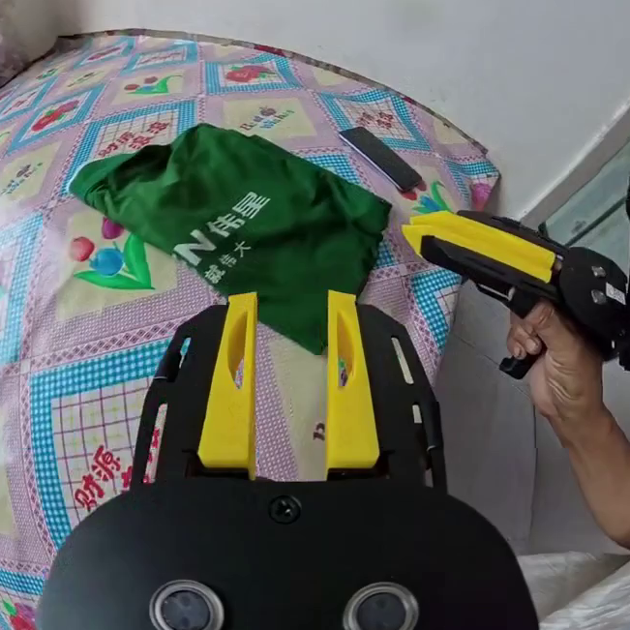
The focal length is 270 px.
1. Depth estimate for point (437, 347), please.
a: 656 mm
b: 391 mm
b
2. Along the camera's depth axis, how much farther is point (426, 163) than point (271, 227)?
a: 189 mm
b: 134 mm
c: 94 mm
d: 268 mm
a
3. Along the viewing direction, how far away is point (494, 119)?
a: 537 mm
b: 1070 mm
a
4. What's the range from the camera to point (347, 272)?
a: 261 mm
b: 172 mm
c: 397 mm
c
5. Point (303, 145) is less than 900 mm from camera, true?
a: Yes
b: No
a
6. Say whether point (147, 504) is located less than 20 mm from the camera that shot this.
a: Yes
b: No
b
